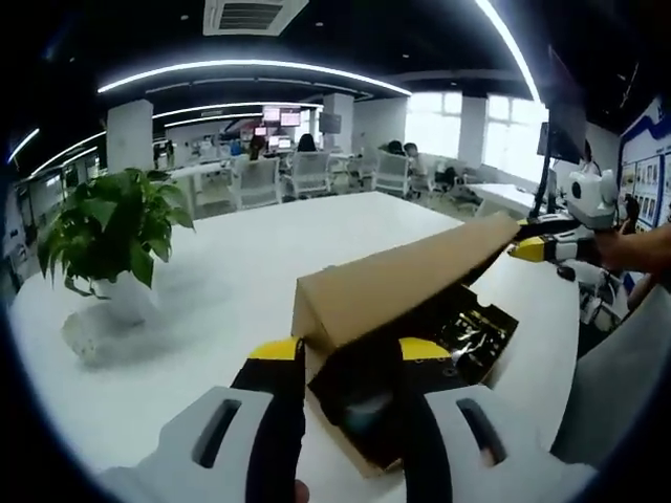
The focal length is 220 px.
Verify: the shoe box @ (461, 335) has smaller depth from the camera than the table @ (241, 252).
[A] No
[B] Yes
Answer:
B
